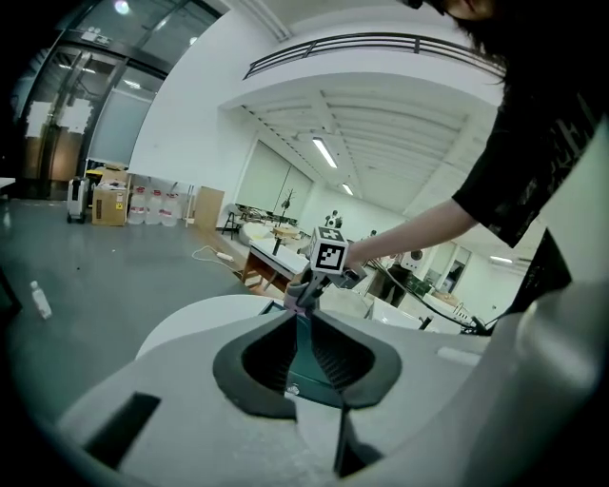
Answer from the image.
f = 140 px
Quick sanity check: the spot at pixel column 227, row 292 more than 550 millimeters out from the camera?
Yes.
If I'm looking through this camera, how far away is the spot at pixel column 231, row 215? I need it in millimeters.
3224 millimeters.
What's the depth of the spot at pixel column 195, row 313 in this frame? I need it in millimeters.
268 millimeters.
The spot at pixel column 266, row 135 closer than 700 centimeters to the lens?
Yes.
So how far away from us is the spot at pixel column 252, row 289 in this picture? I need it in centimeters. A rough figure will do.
162 centimeters.
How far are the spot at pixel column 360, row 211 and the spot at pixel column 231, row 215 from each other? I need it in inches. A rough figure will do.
153 inches.
